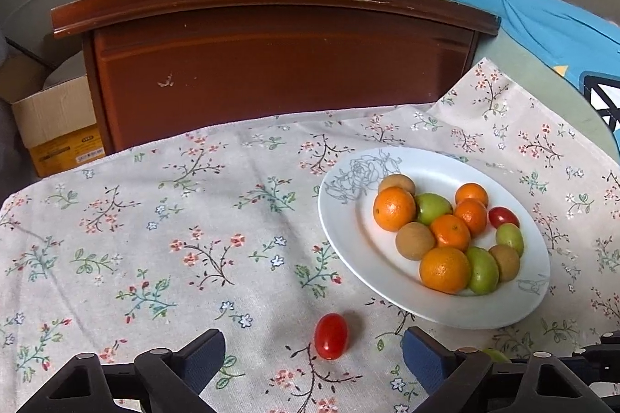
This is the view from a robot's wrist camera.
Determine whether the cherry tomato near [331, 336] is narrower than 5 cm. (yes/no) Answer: yes
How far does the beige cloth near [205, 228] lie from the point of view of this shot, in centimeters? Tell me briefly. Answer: The depth is 25 cm.
